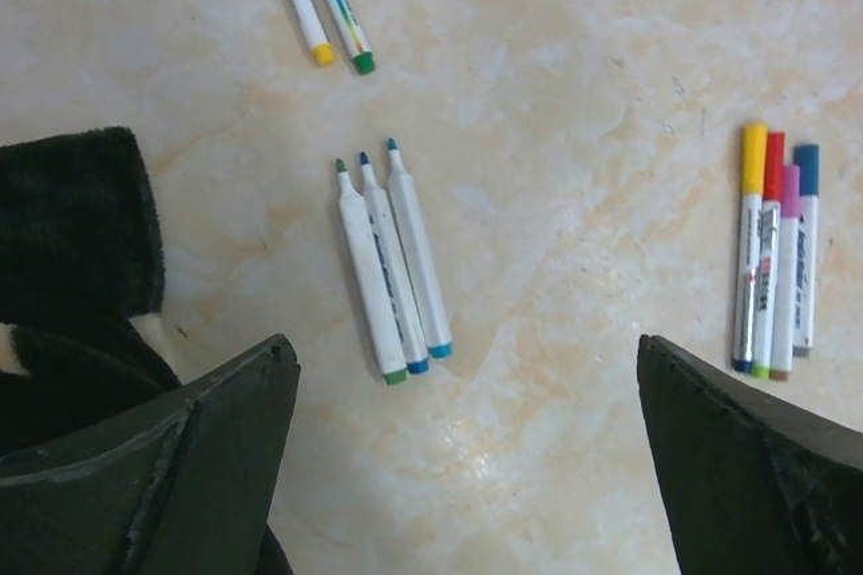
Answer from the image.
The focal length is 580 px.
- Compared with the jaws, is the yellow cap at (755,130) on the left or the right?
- right
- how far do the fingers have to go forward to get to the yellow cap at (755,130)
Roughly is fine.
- 0.19 m
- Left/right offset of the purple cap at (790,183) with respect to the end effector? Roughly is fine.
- 0.18 m to the right
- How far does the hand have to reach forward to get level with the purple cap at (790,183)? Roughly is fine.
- 0.17 m
